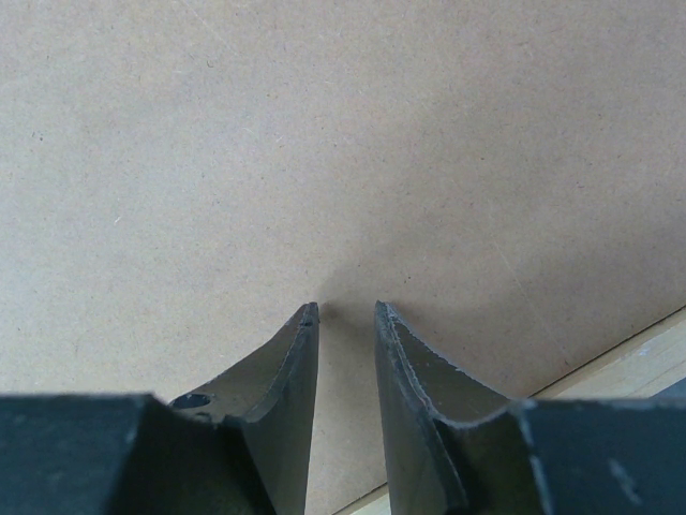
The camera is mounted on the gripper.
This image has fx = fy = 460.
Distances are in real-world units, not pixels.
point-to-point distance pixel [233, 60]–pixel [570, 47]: 10.4 cm
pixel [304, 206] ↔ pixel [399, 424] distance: 9.1 cm
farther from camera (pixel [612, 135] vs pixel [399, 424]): Pixel [612, 135]
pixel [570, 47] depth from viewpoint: 13.4 cm
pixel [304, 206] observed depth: 15.2 cm
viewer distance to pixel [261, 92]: 15.1 cm
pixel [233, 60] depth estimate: 15.1 cm
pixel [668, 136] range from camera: 13.2 cm
